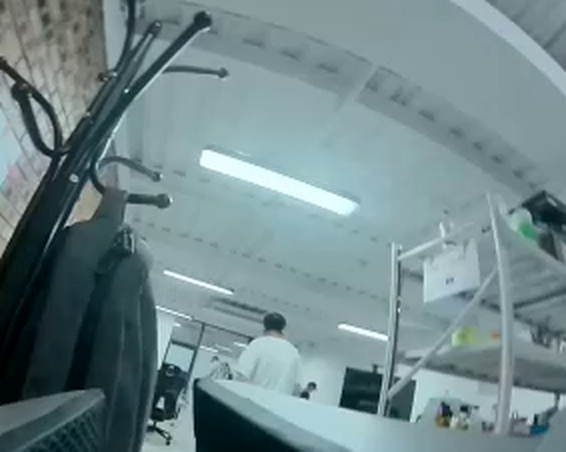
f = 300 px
> Estimate how far from the lens point (151, 125) is. In meters, please. Round it.
2.1m
> Estimate how far from the lens point (347, 289) is. In meters, please. Round it.
4.6m
> Estimate how far from the lens point (295, 289) is. In meters, please. Round it.
4.4m
> Estimate how far from the lens point (377, 245) is. In meters, please. Round it.
3.4m
> Estimate how far from the lens point (9, 197) is. In meters, please. Round it.
0.7m
> Estimate how far from the lens point (287, 295) is. In meters, please. Round it.
4.5m
> depth from camera for point (179, 133)
In meters, please. Round it.
2.2m
> Report the point-to-point distance between point (287, 295) and point (9, 197). In meters, please. Round it.
4.1m
